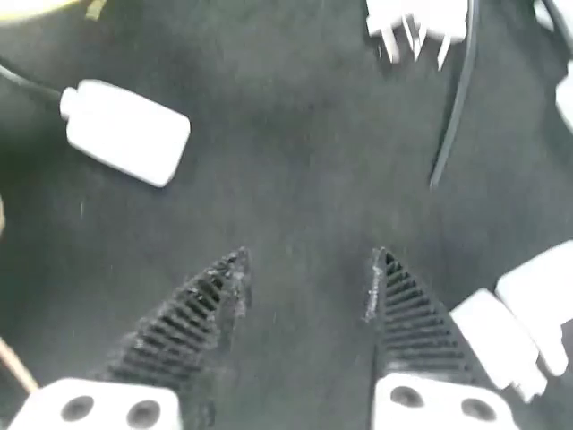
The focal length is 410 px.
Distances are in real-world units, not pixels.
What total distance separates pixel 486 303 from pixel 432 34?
151 millimetres

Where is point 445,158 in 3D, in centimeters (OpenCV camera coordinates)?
(8.9, -2.7, 22.2)

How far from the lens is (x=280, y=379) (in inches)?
9.95

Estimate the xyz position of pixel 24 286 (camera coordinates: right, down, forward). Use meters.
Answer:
(-0.143, 0.043, 0.227)

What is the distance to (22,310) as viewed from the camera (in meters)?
0.230

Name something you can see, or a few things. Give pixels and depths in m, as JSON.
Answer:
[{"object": "loose two-prong plug", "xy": [416, 21], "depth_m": 0.201}]

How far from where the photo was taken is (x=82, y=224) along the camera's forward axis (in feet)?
0.718

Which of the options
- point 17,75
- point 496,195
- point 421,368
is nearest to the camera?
point 421,368

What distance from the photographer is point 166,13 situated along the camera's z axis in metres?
0.194

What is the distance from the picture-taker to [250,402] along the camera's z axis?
0.256m

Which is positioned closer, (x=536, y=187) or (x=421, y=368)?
(x=421, y=368)

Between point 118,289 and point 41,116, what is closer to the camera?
point 41,116

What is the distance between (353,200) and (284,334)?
0.299 ft

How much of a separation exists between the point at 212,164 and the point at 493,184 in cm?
15.5

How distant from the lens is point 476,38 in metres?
0.206

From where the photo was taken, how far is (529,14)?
204mm

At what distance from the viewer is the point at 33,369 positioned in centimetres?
24.1

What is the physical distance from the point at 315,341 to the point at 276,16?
18.2cm
